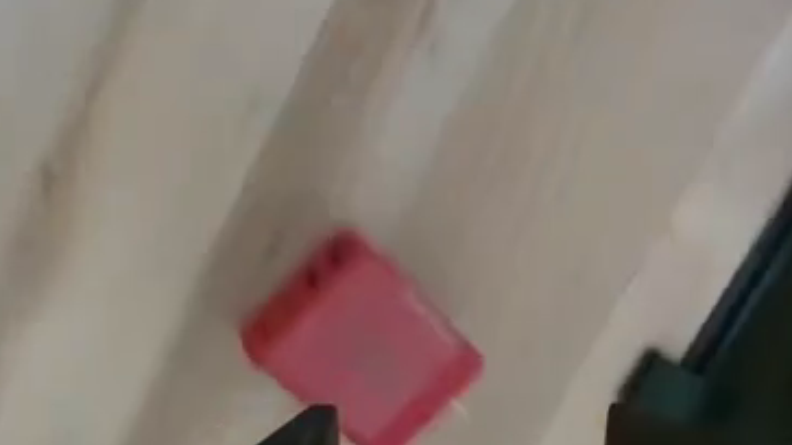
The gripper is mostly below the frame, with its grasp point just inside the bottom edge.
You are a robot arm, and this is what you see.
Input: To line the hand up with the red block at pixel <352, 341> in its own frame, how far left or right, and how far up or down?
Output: left: 2.5 centimetres, down: 2.1 centimetres
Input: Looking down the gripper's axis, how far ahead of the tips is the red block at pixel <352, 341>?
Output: roughly 8.4 centimetres
